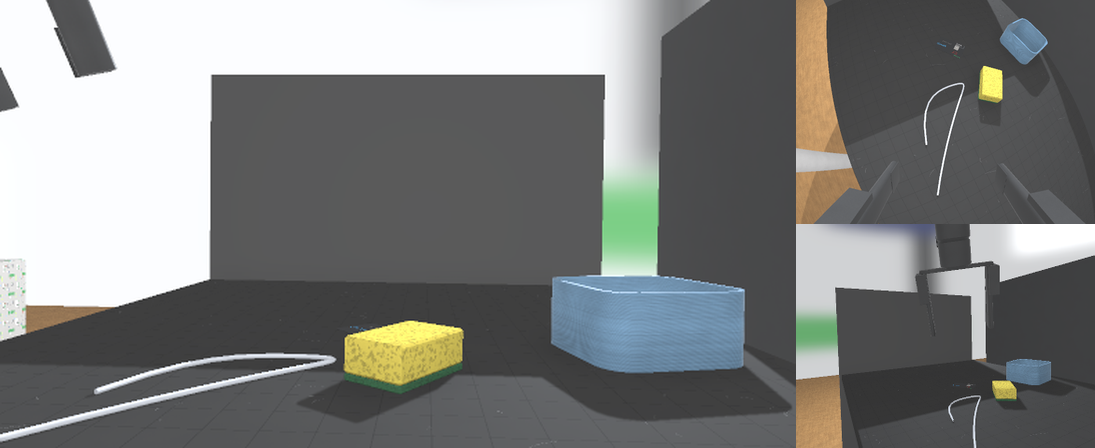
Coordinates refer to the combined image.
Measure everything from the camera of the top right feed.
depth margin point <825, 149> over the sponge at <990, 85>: 56.6 centimetres
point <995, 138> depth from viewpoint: 39.9 centimetres
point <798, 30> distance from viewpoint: 120.5 centimetres
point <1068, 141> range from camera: 43.5 centimetres
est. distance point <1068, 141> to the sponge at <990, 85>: 35.9 centimetres
